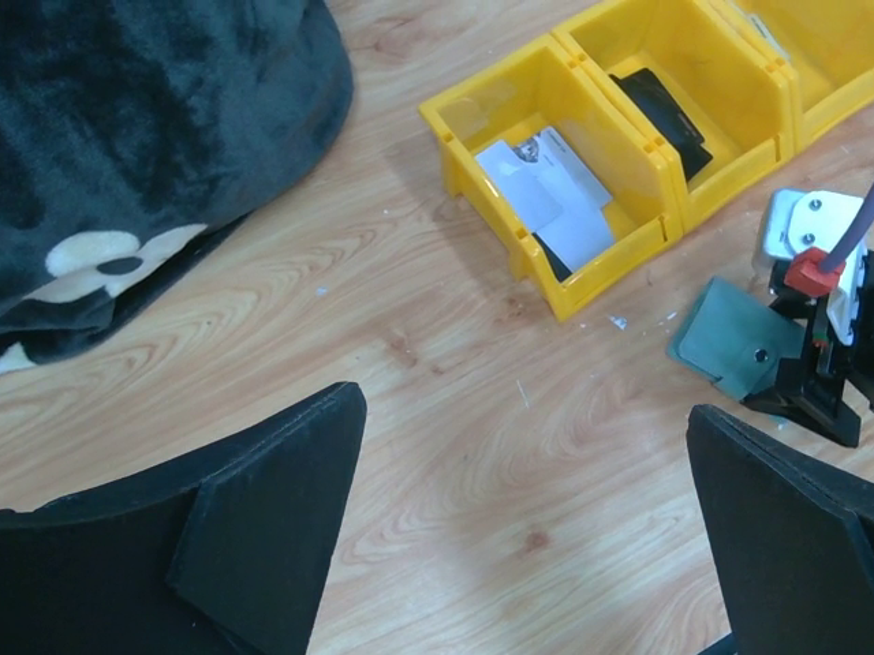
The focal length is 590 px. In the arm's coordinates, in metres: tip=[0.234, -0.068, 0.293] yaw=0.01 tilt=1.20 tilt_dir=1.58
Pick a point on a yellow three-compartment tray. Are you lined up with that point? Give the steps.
Yellow three-compartment tray: at (769, 67)
Spot straight below the gripper: (510, 486)
Error right in the image ≈ 0.184 m
Error up in the image ≈ 0.301 m
Image right, in the arm's axes = (cos(yaw), sin(yaw)) = (cos(0.01), sin(0.01)) = (1.000, 0.010)
Image up, in the arm's axes = (-sin(yaw), cos(yaw)) = (-0.010, 1.000)
Move = error right × image right + error up × image up = 0.184 × (1.000, 0.010) + 0.301 × (-0.010, 1.000) = (0.181, 0.303) m
New position = tip + move = (0.234, -0.068) + (0.181, 0.303) = (0.415, 0.235) m
Length of the move = √(0.181² + 0.303²) = 0.353 m
Lined up (within 0.02 m)? 0.353 ≥ 0.02, so no
